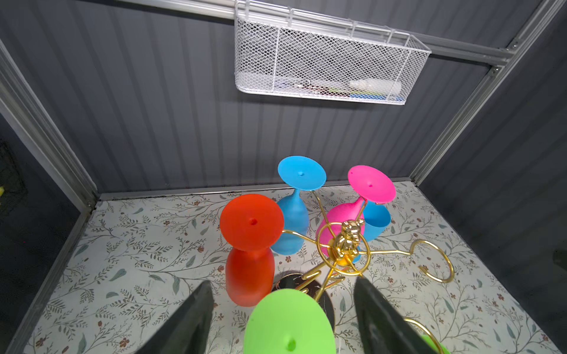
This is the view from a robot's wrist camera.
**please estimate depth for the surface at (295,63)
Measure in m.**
I'd say 0.369 m.

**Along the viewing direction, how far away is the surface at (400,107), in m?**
I'd say 0.636 m.

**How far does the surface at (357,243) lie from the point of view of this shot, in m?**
Roughly 0.232 m from the viewpoint.

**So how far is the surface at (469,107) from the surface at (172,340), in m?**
0.947 m

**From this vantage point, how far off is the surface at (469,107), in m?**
Estimated at 0.677 m.

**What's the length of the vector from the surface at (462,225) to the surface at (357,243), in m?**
Straight line: 0.759 m.

